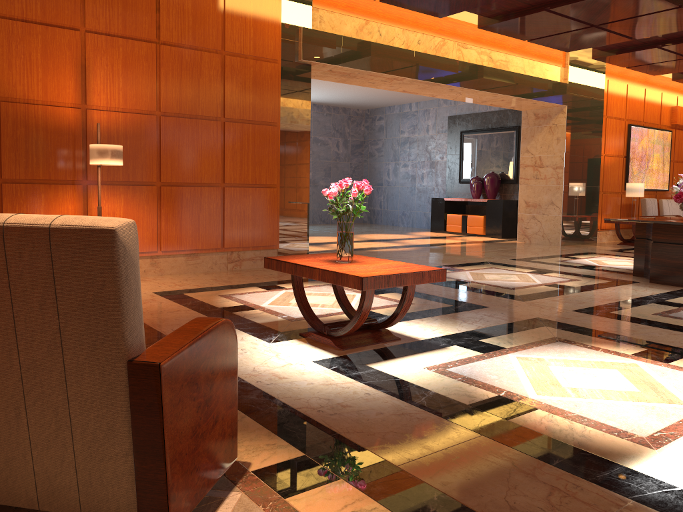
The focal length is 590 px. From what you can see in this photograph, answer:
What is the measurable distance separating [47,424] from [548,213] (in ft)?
37.3

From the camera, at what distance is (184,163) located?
6.96 metres

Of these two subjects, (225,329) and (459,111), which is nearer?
(225,329)

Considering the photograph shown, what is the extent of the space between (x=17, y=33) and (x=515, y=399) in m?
5.71

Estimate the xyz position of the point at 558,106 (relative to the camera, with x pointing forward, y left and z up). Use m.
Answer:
(11.56, -4.25, 2.47)

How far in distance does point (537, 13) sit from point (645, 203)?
7.22 metres

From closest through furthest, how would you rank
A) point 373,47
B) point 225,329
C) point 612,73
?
point 225,329
point 373,47
point 612,73

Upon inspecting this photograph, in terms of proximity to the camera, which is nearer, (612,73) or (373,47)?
(373,47)

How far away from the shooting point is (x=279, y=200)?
7.82 metres

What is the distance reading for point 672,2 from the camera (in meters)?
6.92

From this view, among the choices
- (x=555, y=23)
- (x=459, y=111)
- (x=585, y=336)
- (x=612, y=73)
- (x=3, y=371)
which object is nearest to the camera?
(x=3, y=371)

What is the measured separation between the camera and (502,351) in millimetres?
3915

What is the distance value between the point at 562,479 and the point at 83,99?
19.3 ft

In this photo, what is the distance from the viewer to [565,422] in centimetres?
272

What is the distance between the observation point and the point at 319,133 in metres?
17.1

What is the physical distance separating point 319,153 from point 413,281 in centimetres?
1372

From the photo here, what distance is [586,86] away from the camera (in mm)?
11834

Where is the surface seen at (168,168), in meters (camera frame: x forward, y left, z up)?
(6.85, 2.00, 0.74)

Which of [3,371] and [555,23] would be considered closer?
[3,371]

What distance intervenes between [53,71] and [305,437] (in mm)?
5172

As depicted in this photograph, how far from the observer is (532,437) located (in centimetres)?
255

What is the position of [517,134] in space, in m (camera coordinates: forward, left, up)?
(13.60, -4.06, 2.26)

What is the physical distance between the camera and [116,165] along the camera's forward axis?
5673 mm
